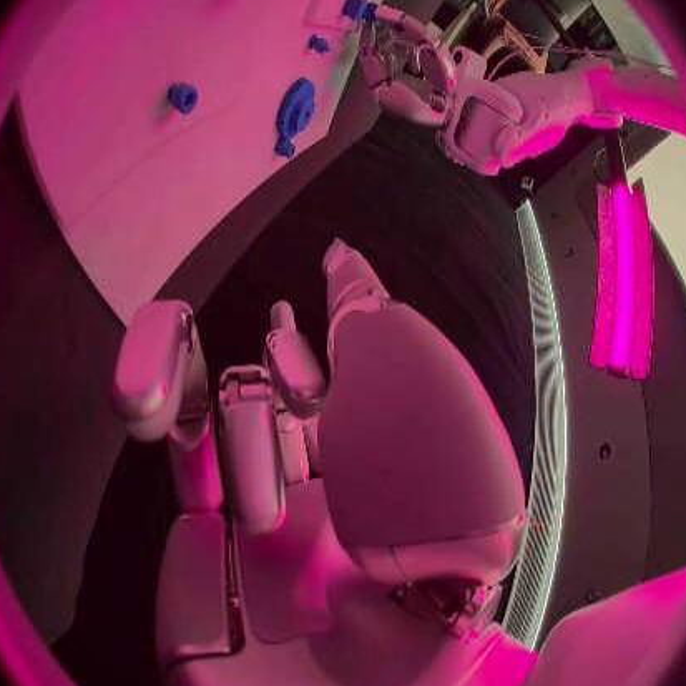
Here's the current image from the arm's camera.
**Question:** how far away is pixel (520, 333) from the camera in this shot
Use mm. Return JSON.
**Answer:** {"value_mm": 1411}

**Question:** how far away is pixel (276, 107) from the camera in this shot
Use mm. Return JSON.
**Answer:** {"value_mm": 175}

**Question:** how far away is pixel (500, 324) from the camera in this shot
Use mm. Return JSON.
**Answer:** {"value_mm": 1283}

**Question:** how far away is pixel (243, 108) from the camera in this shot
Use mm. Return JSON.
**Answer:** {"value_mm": 139}

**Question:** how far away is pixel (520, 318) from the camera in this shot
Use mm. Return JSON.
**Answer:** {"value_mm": 1477}

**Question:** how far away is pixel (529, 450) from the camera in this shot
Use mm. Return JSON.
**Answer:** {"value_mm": 1147}

